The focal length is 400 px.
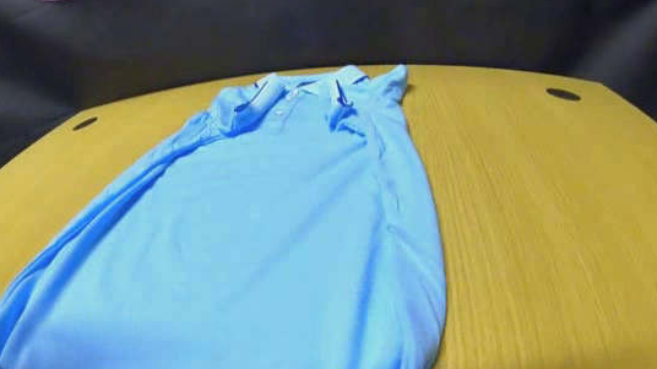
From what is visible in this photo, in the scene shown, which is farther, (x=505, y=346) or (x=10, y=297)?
(x=10, y=297)

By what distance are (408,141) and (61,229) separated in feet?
1.16

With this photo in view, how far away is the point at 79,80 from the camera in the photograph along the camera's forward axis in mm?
704

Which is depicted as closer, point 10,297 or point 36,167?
point 10,297

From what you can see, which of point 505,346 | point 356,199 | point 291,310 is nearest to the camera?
point 505,346

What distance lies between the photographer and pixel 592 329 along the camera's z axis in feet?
0.56

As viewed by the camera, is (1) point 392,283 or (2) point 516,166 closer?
(1) point 392,283

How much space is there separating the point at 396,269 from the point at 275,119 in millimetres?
303

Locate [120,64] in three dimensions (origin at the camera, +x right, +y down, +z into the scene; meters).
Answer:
(-0.418, -0.314, 0.702)

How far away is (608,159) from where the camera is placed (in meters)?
0.34

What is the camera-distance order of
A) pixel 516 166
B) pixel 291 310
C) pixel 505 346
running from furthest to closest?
pixel 516 166 > pixel 291 310 > pixel 505 346

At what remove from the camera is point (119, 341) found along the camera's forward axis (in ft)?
0.64

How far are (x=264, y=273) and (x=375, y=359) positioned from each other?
99 millimetres

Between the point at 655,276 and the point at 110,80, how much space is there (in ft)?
3.03

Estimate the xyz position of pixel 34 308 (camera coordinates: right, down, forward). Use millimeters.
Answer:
(-218, 85, 215)

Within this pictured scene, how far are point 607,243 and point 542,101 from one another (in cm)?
34.4

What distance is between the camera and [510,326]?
180mm

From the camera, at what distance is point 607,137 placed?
0.39 m

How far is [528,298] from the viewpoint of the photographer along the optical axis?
0.20m

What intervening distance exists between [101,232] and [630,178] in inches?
19.70

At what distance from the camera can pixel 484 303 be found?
198 mm

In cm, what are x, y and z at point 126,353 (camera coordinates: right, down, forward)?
(-12.0, 10.4, 18.6)

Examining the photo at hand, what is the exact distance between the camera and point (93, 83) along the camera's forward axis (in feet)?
2.36
